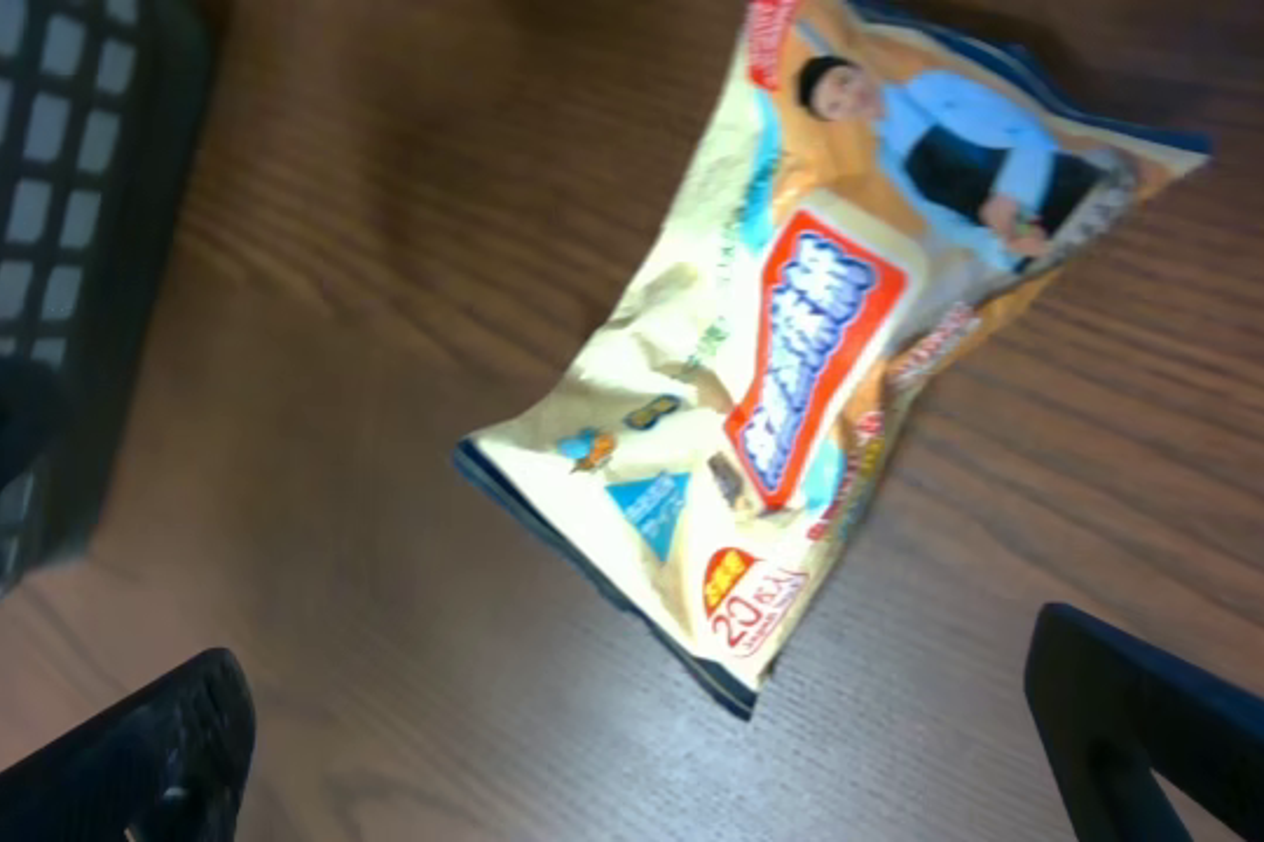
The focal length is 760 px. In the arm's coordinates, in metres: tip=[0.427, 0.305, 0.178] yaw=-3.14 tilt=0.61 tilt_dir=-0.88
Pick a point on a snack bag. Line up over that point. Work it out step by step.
Snack bag: pixel (900, 185)
Where the gripper would land: (811, 549)
Error right in the image ≈ 0.026 m
Error up in the image ≈ 0.098 m
Image right, in the arm's axes = (cos(yaw), sin(yaw)) = (cos(-3.14), sin(-3.14)) = (-1.000, -0.002)
Image up, in the arm's axes = (-sin(yaw), cos(yaw)) = (0.002, -1.000)
Move = error right · image right + error up · image up = 0.026 · (-1.000, -0.002) + 0.098 · (0.002, -1.000) = (-0.026, -0.098) m
New position = tip + move = (0.427, 0.305) + (-0.026, -0.098) = (0.401, 0.207) m
Distance to move = √((-0.026)² + (-0.098)²) = 0.101 m
Lined up before the move (within 0.02 m)? 0.101 ≥ 0.02, so no
